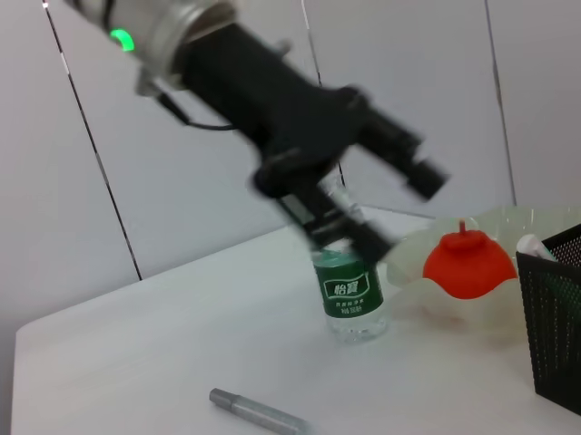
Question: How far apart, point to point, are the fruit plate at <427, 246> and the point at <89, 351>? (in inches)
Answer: approximately 16.6 inches

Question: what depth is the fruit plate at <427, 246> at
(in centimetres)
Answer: approximately 61.5 centimetres

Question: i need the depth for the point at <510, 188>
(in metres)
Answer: approximately 0.696 metres

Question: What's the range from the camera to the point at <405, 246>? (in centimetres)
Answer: approximately 60.3 centimetres

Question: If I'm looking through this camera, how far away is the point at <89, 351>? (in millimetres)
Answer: approximately 674 millimetres

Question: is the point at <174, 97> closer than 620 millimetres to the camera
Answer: nope

